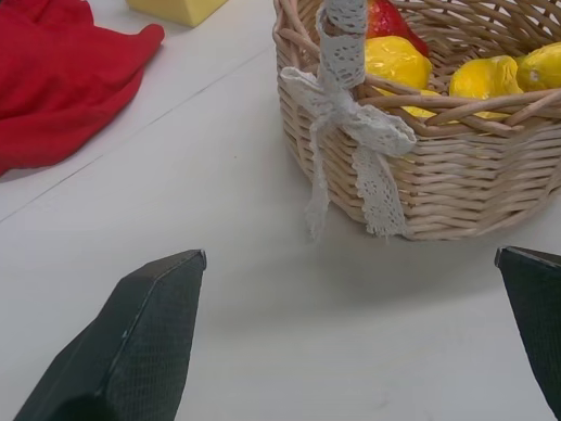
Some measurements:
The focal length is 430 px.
The basket at <475, 176> is less than 9.2 centimetres from camera, true? Return a boolean. Answer: false
how far away is the spot at <178, 387> from the camera in this shot
(in centimeters) Roughly is fine. Just the number. Answer: 8
Estimate how far the spot at <366, 7> lies from the basket at <475, 176> in the physical scene. (in centimeters) Roughly is fine. Just the number. Answer: 10
Okay, the spot at <536, 47> versus the spot at <546, 194>: which one's closer to the camera? Answer: spot at <546, 194>
At what distance from the camera does the spot at <371, 373> appear (centimeters)? Roughly is fine. Just the number. Answer: 21
How far back from the lens is the spot at <552, 145> (centimeters)? Roughly is fine. Just the number. Answer: 19
